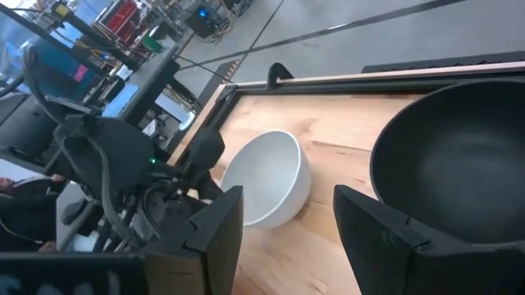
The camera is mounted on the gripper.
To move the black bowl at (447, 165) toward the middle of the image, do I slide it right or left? left
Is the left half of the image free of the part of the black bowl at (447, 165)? yes
